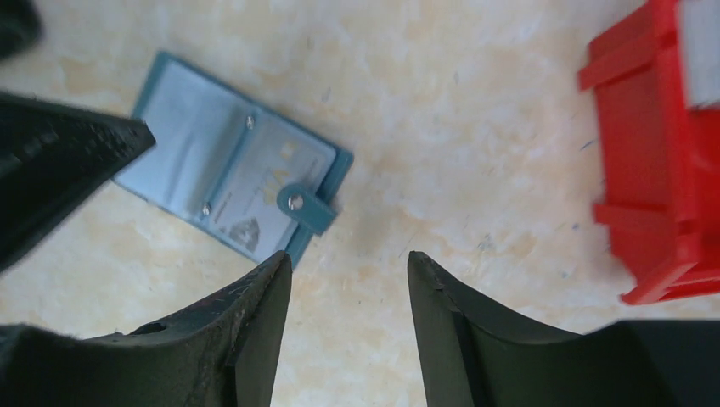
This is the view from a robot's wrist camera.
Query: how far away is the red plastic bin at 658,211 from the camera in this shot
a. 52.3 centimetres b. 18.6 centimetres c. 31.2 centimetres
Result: b. 18.6 centimetres
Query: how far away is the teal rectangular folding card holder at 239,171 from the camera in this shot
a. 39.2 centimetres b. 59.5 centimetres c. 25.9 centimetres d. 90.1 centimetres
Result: c. 25.9 centimetres
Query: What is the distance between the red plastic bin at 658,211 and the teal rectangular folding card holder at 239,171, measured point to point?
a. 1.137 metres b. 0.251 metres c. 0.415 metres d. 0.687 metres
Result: b. 0.251 metres
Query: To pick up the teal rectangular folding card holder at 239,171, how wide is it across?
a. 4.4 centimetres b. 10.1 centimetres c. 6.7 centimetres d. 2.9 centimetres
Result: b. 10.1 centimetres
